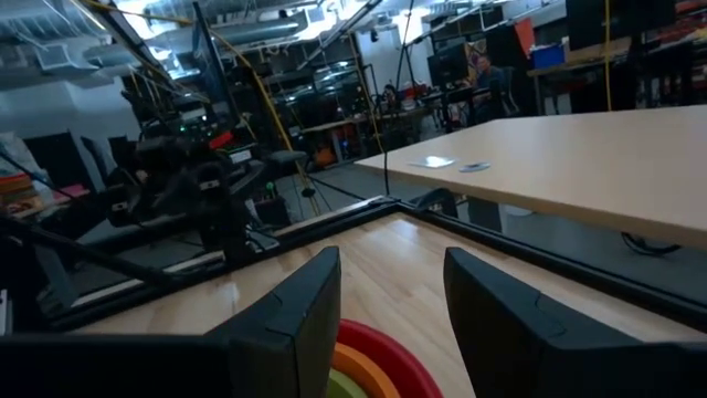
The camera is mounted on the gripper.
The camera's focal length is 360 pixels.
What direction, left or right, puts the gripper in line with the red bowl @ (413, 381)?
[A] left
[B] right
B
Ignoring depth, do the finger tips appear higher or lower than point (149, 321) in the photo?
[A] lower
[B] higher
B
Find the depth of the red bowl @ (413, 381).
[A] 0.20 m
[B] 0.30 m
A
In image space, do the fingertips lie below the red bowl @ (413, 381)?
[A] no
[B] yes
A
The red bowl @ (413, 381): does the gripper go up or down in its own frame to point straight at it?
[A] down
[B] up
A
